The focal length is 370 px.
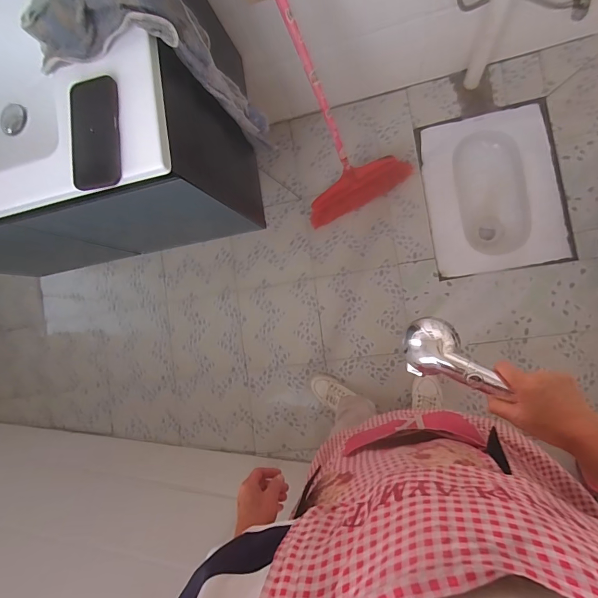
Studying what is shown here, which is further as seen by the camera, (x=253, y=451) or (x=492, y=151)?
(x=253, y=451)

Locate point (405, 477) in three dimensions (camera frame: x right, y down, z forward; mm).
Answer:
(80, 134, 273)

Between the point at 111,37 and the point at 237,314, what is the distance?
972 mm

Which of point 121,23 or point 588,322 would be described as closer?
point 121,23

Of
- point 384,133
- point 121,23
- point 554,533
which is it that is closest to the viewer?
point 554,533

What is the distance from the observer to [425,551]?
0.656 ft

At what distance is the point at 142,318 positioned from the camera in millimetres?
1486

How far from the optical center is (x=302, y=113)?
1.307m

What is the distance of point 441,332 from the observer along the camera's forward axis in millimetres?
489

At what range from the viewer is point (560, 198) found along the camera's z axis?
45.69 inches

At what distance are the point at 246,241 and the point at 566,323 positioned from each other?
110.8 cm

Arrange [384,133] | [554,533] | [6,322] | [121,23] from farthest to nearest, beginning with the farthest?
[6,322] → [384,133] → [121,23] → [554,533]

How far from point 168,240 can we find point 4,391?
1.073 metres

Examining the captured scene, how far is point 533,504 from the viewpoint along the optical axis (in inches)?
9.14

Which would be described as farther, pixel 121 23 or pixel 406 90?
pixel 406 90

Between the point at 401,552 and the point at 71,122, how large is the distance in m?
0.672

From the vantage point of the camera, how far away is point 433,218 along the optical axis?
1.265m

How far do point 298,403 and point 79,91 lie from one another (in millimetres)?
1088

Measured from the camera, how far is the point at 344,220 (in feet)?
4.296

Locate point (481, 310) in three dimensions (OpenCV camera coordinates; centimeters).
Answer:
(60.1, 3.9, 120.2)

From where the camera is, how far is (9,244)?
1.389 m

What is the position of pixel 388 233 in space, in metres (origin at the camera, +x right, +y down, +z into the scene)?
(0.320, -0.235, 1.308)

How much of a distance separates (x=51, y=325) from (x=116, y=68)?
4.762 feet
